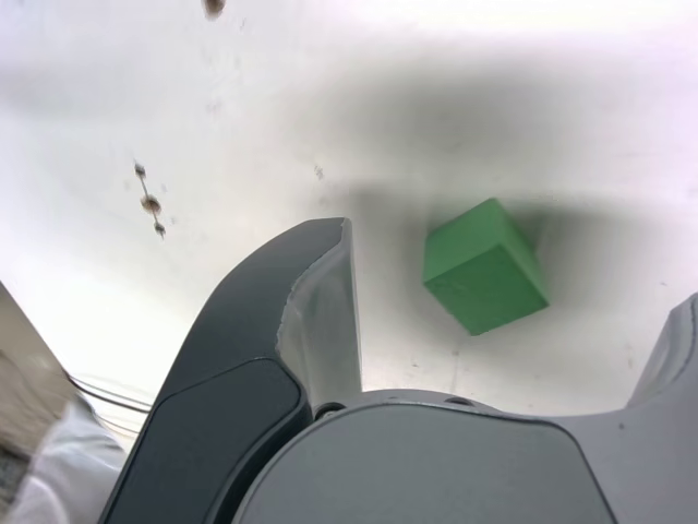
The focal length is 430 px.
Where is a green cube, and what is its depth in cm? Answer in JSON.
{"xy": [483, 275], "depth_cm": 17.8}
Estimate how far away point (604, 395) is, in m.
0.264
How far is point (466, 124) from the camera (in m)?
0.183
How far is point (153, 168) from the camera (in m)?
0.230
